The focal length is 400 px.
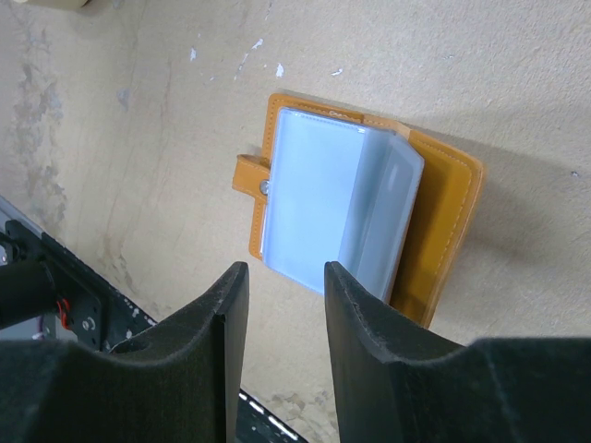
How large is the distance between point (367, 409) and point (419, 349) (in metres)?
0.01

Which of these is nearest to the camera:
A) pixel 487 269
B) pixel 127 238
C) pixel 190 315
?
pixel 190 315

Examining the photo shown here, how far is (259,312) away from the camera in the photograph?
0.914 feet

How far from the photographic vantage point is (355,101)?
206 millimetres

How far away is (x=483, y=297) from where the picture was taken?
0.19 meters

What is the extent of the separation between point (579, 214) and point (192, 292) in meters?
0.26

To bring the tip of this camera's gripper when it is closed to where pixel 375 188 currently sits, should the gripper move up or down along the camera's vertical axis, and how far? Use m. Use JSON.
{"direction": "up", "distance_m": 0.032}

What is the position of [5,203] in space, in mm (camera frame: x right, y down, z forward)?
(-358, -22, 485)

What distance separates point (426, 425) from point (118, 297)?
379mm

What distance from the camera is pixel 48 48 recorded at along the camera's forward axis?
356 millimetres

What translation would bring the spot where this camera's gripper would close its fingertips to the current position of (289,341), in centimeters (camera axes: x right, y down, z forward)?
(0.0, 6.3, 11.9)

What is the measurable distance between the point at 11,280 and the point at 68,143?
147 mm

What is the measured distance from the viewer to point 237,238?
10.79 inches

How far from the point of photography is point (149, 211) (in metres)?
0.32

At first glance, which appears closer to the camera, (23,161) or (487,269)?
(487,269)

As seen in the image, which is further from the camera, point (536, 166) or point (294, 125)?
point (294, 125)

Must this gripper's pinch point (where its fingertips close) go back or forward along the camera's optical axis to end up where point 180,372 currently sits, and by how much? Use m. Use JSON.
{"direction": "back", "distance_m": 0.094}

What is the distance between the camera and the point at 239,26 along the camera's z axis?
236 mm

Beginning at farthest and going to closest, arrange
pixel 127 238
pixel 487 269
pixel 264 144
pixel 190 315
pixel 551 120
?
1. pixel 127 238
2. pixel 264 144
3. pixel 487 269
4. pixel 551 120
5. pixel 190 315

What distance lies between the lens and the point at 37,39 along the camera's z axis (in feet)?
1.19

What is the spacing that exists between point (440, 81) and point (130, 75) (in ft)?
0.75

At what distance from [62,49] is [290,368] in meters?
0.33

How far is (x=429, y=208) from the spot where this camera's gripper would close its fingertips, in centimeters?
7.4

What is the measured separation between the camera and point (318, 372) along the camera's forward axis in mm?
260

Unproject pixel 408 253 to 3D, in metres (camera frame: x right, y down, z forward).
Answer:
(0.053, 0.015, 0.188)

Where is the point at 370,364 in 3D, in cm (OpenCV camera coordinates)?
(1.2, 2.2, 6.2)

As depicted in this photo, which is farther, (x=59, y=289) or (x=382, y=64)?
(x=59, y=289)
